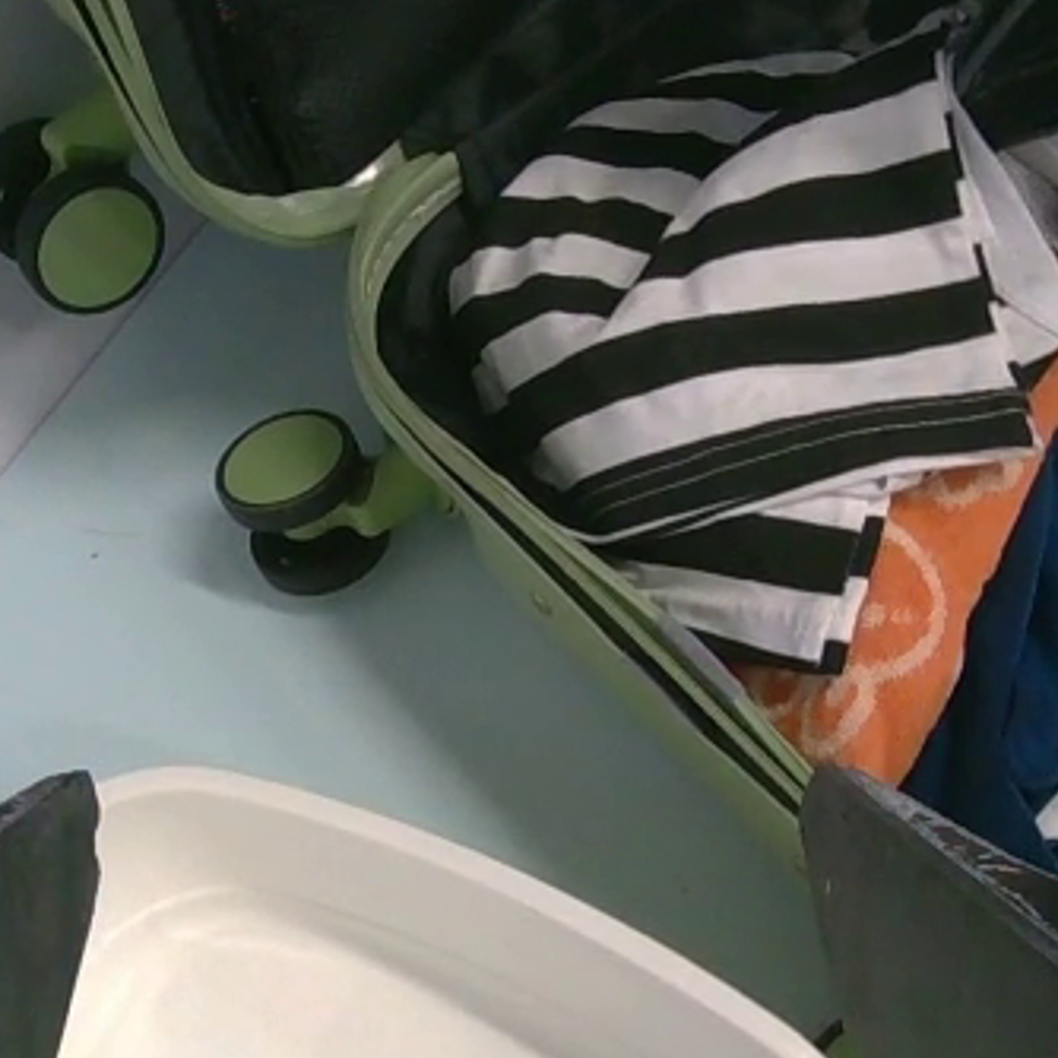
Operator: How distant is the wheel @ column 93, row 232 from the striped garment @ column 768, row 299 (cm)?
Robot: They're about 23.9 cm apart.
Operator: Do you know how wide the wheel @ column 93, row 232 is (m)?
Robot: Just about 0.052 m.
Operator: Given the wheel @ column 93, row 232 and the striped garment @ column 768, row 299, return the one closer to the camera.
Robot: Going with the striped garment.
